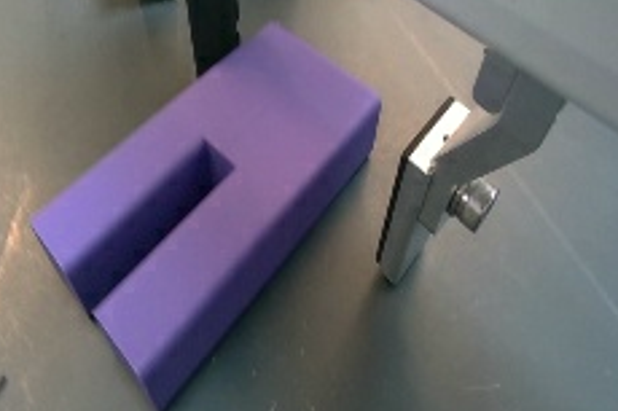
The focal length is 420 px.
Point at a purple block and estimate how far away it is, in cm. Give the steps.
Location: (224, 146)
Endpoints: (95, 318), (311, 51)
Size in the image = √((311 - 95)² + (318 - 51)²) = 343 px
Physical size ≈ 10.1 cm
Depth = focal length × physical size / size in the image = 420 × 10.1 / 343 = 12.4 cm
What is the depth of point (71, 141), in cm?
15.9
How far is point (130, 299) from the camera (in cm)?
10.4
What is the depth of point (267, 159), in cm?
12.6
